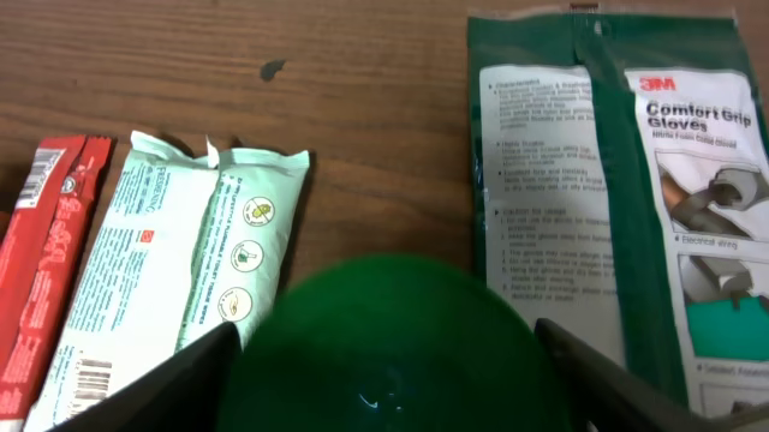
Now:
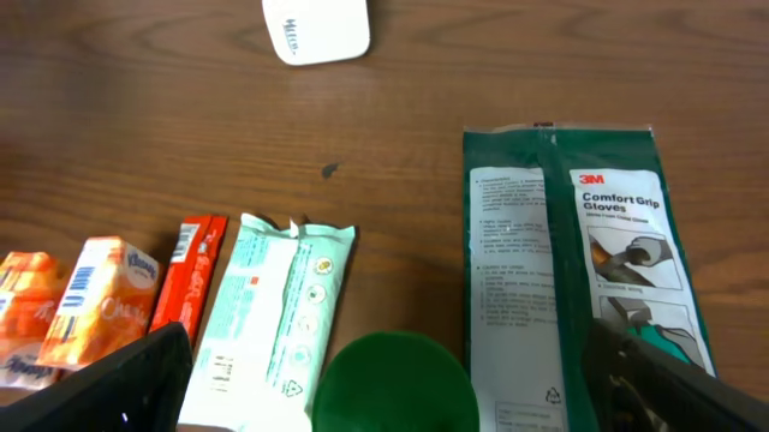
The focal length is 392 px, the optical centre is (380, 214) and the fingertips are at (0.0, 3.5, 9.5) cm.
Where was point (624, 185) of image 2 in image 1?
[703, 93]
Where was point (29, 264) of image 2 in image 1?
out of view
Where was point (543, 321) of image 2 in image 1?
[597, 291]
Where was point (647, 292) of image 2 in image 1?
[743, 247]
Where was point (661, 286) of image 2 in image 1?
[760, 238]
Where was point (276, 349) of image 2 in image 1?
[183, 346]
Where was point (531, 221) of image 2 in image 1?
[574, 143]
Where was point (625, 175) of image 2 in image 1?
[704, 79]
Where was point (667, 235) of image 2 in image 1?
[762, 165]
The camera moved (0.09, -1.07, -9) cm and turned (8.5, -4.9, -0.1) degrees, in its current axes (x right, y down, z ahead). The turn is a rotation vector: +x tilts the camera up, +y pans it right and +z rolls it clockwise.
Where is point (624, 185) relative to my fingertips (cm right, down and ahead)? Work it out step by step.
In image 1: (703, 93)
Lens distortion: small
Without the rotation = (703, 93) rotated by (-8.5, 4.9, 0.1) degrees = (751, 148)
Shift in x = 751 − 624 = 127 px
Pixels from centre = 751 − 380 = 371 px
Depth = (focal length × move right − pixels from centre × move ahead) ÷ shift = (392 × 0.09 − 371 × (-9)) ÷ 127 = (35.28 − (-3339)) ÷ 127 = 3374.28 ÷ 127 = 26.6 cm
Right of the camera = (x − centre x) × depth ÷ focal length = (624 − 380) × 26.6 ÷ 392 = 16.6 cm
Down from the camera = (y − centre y) × depth ÷ focal length = (185 − 214) × 26.6 ÷ 392 = -2.0 cm
Offset = (right, down, depth) − fingertips = (16.6, -2.0, 26.6) − (0.0, 3.5, 9.5) = (16.6, -5.5, 17.1) cm
Between the fingers? no
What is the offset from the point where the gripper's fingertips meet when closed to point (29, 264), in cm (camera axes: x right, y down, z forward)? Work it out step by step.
In image 1: out of view, so can't triangulate
Estimated depth ≈ 23.2 cm
Right of the camera ≈ -21.1 cm
Down from the camera ≈ 3.0 cm
Offset = (right, down, depth) − fingertips = (-21.1, 3.0, 23.2) − (0.0, 3.5, 9.5) = (-21.1, -0.5, 13.7) cm
Between the fingers? no
